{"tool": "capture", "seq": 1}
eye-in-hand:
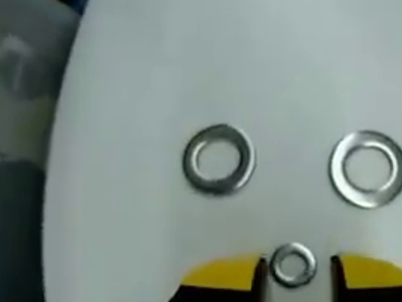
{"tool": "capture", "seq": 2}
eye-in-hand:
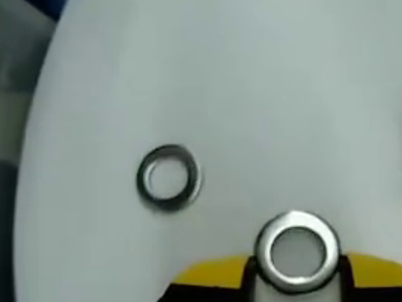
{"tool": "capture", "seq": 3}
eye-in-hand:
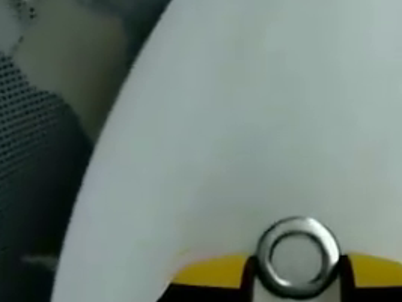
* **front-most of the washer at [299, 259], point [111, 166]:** The washer at [299, 259].
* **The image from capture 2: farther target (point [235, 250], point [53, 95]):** Point [53, 95].
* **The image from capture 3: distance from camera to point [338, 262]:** 0.12 m.
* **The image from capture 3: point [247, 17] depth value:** 0.18 m.
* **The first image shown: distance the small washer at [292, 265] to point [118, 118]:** 0.12 m.
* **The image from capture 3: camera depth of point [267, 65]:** 0.16 m.
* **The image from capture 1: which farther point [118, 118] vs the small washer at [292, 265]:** Point [118, 118].
